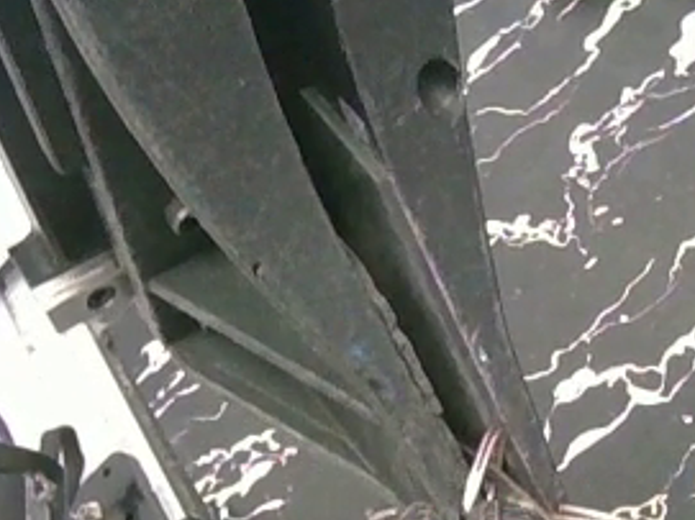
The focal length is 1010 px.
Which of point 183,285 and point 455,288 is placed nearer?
point 455,288

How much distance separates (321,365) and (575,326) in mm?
312

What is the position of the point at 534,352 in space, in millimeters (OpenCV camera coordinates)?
(88, 43, 468)

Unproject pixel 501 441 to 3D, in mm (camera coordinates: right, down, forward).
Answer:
(25, 29, 159)

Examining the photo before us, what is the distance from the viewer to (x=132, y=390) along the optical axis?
24.70 inches

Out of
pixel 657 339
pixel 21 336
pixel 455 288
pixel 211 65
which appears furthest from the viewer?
pixel 21 336

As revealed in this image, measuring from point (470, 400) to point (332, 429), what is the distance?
0.035 metres

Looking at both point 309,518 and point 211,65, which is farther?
point 309,518

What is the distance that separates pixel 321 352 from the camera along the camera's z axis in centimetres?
15.5

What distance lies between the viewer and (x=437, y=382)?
0.162 m

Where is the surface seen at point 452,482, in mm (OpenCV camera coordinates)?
(17, 36, 158)

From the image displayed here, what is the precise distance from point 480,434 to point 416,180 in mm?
42

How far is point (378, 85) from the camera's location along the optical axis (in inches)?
5.81

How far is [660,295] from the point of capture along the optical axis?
443 mm

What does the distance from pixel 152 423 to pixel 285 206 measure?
18.75 inches

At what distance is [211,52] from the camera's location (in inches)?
5.30

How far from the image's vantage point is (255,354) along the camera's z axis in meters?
0.192

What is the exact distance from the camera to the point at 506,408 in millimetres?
159

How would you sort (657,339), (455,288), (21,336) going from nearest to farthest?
1. (455,288)
2. (657,339)
3. (21,336)

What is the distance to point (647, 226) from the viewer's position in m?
0.465

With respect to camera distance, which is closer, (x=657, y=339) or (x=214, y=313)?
(x=214, y=313)

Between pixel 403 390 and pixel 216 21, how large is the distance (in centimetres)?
5.9
